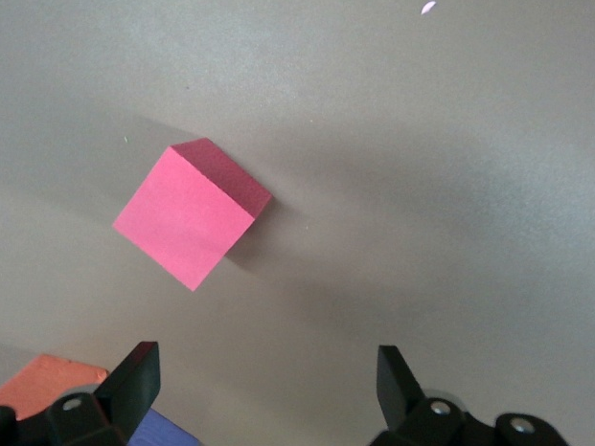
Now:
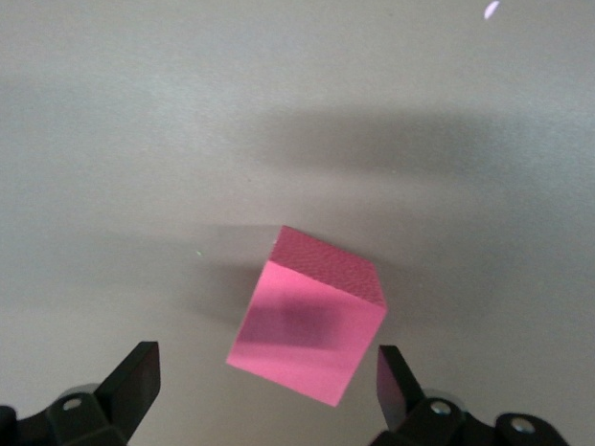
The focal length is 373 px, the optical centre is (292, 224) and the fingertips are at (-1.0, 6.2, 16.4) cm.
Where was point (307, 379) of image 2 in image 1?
[175, 260]
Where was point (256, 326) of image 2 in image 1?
[144, 202]
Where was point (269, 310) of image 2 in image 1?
[158, 191]
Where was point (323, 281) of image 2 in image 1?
[210, 179]
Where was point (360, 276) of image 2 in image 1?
[251, 194]
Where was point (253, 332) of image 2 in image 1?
[140, 206]
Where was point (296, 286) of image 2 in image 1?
[186, 176]
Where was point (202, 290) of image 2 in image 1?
[119, 172]
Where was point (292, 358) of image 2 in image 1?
[168, 238]
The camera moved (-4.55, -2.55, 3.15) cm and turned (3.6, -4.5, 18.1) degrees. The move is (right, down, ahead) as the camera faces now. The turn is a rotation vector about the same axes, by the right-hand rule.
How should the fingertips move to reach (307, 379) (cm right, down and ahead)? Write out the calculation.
In image 1: (175, 260)
Lens distortion: small
Without the rotation = (175, 260) rotated by (-3.6, 4.5, -18.1) degrees = (225, 312)
Parallax in x = 225 − 307 = -82 px
Pixels from centre = 225 − 292 = -67 px
Depth = (focal length × move right − pixels from centre × move ahead) ÷ parallax = (373 × (-4.55) − (-67) × 3.15) ÷ (-82) = (-1697.15 − (-211.05)) ÷ (-82) = -1486.1 ÷ (-82) = 18.1 cm
Right of the camera = (x − centre x) × depth ÷ focal length = (307 − 292) × 18.1 ÷ 373 = 0.7 cm
Down from the camera = (y − centre y) × depth ÷ focal length = (379 − 224) × 18.1 ÷ 373 = 7.5 cm
Offset = (right, down, depth) − fingertips = (0.7, 7.5, 18.1) − (-1.0, 6.2, 16.4) = (1.7, 1.3, 1.7) cm
Between the fingers? no
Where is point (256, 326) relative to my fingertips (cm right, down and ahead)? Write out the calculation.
In image 1: (144, 202)
Lens distortion: small
Without the rotation = (144, 202) rotated by (-3.6, 4.5, -18.1) degrees = (180, 267)
Parallax in x = 180 − 256 = -76 px
Pixels from centre = 180 − 292 = -112 px
Depth = (focal length × move right − pixels from centre × move ahead) ÷ parallax = (373 × (-4.55) − (-112) × 3.15) ÷ (-76) = (-1697.15 − (-352.8)) ÷ (-76) = -1344.35 ÷ (-76) = 17.7 cm
Right of the camera = (x − centre x) × depth ÷ focal length = (256 − 292) × 17.7 ÷ 373 = -1.7 cm
Down from the camera = (y − centre y) × depth ÷ focal length = (326 − 224) × 17.7 ÷ 373 = 4.8 cm
Offset = (right, down, depth) − fingertips = (-1.7, 4.8, 17.7) − (-1.0, 6.2, 16.4) = (-0.7, -1.4, 1.3) cm
Between the fingers? maybe
